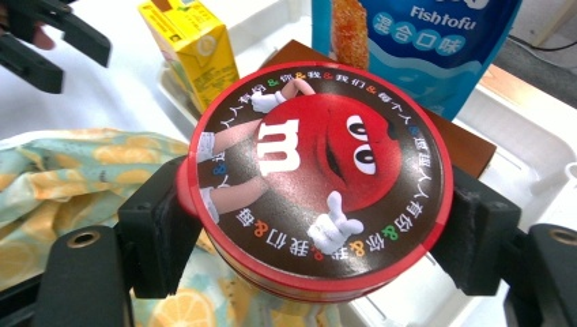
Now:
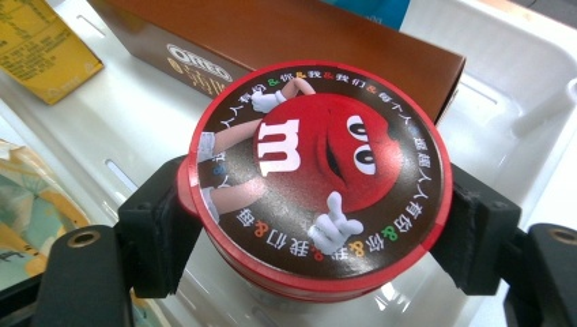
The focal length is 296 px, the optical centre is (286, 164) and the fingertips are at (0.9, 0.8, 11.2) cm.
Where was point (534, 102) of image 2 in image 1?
[547, 172]
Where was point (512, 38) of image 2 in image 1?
[533, 129]
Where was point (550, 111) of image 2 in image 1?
[555, 181]
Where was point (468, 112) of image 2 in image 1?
[500, 173]
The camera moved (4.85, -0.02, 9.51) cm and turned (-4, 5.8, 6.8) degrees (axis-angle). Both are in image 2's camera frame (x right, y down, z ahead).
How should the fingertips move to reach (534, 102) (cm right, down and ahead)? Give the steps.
Match in image 1: (547, 172)
Lens distortion: small
Corrected for the turn = (547, 172) rotated by (4, -5.8, -6.8) degrees = (497, 125)
Disparity in x = 497 - 534 = -37 px
Pixels from centre = 497 - 286 = 211 px
Depth = (focal length · move right - pixels from centre · move ahead) / disparity = (296 · 4.85 - 211 · 9.51) / (-37) = (1435.6 - 2006.61) / (-37) = -571.01 / (-37) = 15.4 cm
Right of the camera = (x - centre x) · depth / focal length = (534 - 286) · 15.4 / 296 = 12.9 cm
Down from the camera = (y - centre y) · depth / focal length = (102 - 164) · 15.4 / 296 = -3.2 cm
Offset = (right, down, depth) - fingertips = (12.9, -3.2, 15.4) - (0.9, 0.8, 11.2) = (12.0, -4.0, 4.2) cm
Between the fingers? no
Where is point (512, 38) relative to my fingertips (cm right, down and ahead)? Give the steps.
Match in image 1: (533, 129)
Lens distortion: small
Corrected for the turn = (533, 129) rotated by (4, -5.8, -6.8) degrees = (482, 86)
Disparity in y = 86 - 38 = 48 px
Pixels from centre = 86 - 164 = -78 px
Depth = (focal length · move down - pixels from centre · move ahead) / disparity = (296 · (-0.02) - (-78) · 9.51) / 48 = (-5.92 - (-741.78)) / 48 = 735.86 / 48 = 15.3 cm
Right of the camera = (x - centre x) · depth / focal length = (512 - 286) · 15.3 / 296 = 11.7 cm
Down from the camera = (y - centre y) · depth / focal length = (38 - 164) · 15.3 / 296 = -6.5 cm
Offset = (right, down, depth) - fingertips = (11.7, -6.5, 15.3) - (0.9, 0.8, 11.2) = (10.8, -7.3, 4.1) cm
Between the fingers? no
